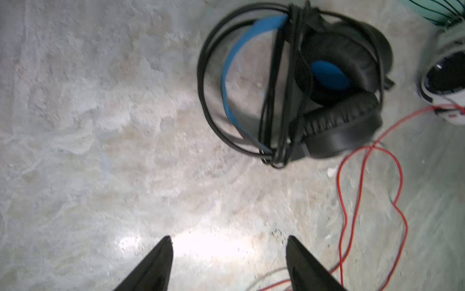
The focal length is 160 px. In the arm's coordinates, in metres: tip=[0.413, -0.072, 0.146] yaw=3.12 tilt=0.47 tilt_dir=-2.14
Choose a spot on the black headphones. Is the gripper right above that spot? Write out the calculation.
Black headphones: at (339, 53)
Spot straight below the gripper: (202, 181)
Offset right in the image ≈ 0.136 m
Offset up in the image ≈ 0.139 m
Image right, in the arm's axes = (cos(yaw), sin(yaw)) = (cos(3.12), sin(3.12)) = (-1.000, 0.022)
Image up, in the arm's axes = (-sin(yaw), cos(yaw)) = (-0.022, -1.000)
Move = offset right · image right + offset up · image up = 0.136 · (-1.000, 0.022) + 0.139 · (-0.022, -1.000) = (-0.139, -0.136) m
Goal = tip + move = (0.413, -0.072) + (-0.139, -0.136) = (0.274, -0.208) m
Length of the move = √((-0.139)² + (-0.136)²) = 0.194 m
Lined up (within 0.02 m)? 0.194 ≥ 0.02, so no
